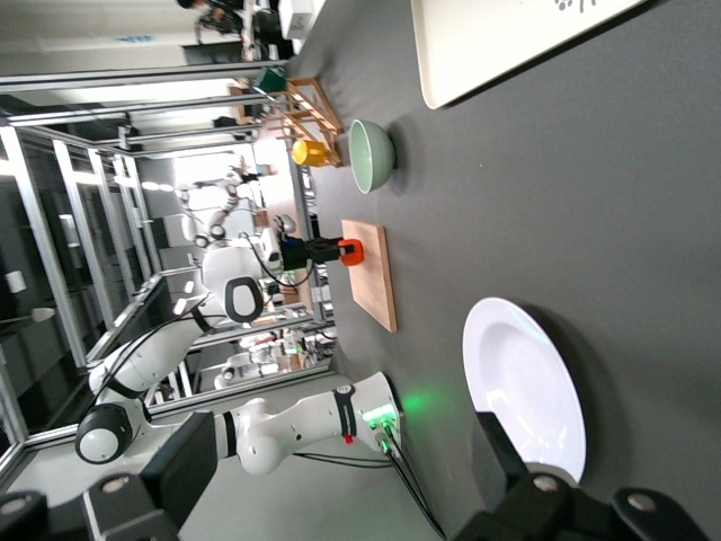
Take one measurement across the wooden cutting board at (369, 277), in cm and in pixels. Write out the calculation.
Physical span ~ 24.5 cm
Edge pixels: (362, 222), (375, 319)
Span in pixels = sqrt((375 - 362)**2 + (319 - 222)**2) = 98 px
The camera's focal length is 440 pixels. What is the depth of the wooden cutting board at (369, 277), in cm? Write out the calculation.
Distance from the camera = focal length * physical span / span in pixels = 440 * 24.5 / 98 = 110.0 cm
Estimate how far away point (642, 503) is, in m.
0.09
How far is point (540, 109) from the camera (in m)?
0.41
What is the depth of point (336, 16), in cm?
97.0
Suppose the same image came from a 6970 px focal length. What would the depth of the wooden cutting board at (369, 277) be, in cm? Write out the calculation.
Distance from the camera = focal length * physical span / span in pixels = 6970 * 24.5 / 98 = 1742.5 cm
